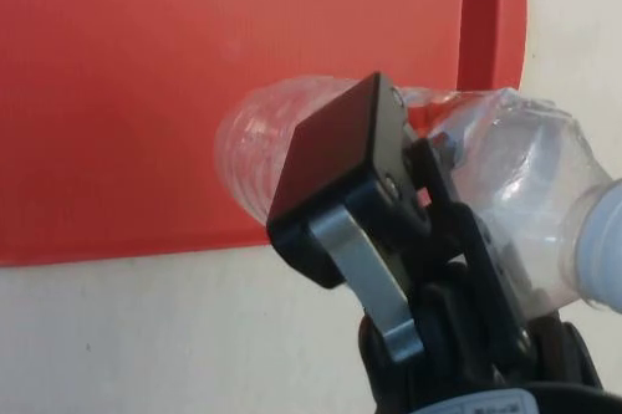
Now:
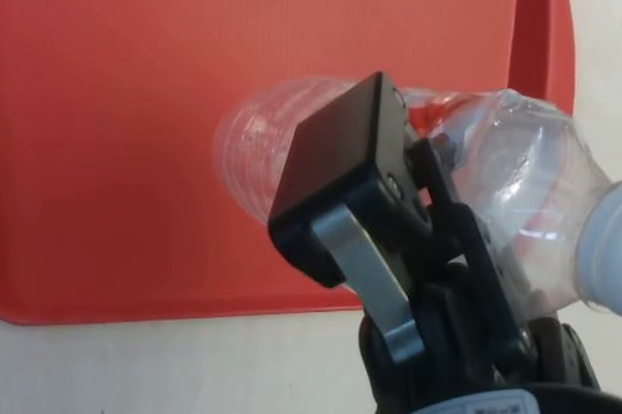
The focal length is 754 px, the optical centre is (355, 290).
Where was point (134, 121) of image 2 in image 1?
[93, 64]
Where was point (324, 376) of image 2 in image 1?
[297, 304]
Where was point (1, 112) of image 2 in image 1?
out of view
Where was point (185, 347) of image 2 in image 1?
[162, 282]
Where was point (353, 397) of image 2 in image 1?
[327, 323]
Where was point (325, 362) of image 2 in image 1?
[297, 291]
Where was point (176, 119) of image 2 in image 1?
[134, 61]
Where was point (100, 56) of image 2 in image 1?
[54, 2]
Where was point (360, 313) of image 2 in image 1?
hidden
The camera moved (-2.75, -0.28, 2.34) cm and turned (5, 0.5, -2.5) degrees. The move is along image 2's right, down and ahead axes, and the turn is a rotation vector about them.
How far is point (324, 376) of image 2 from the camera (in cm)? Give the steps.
Same point in image 1: (297, 304)
Lens distortion: small
With the camera's turn undone = (297, 304) rotated by (-5, -0.5, 2.5) degrees = (288, 367)
Shift in x = 288 - 324 = -36 px
Pixels from centre = 288 - 355 = -67 px
Depth = (focal length × move right - pixels from centre × move ahead) / shift = (754 × (-2.75) - (-67) × 2.34) / (-36) = (-2073.5 - (-156.78)) / (-36) = -1916.72 / (-36) = 53.2 cm
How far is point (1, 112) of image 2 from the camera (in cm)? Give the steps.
Same point in image 1: out of view, so can't triangulate
Estimated depth ≈ 42.7 cm
